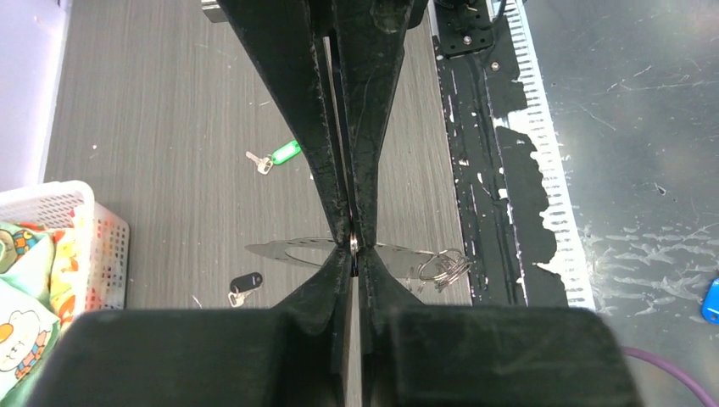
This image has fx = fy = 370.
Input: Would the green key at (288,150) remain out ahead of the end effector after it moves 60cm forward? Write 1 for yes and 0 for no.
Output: 0
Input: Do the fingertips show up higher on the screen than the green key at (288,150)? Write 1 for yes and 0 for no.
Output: 0
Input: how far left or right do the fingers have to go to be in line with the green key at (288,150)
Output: 10.1cm left
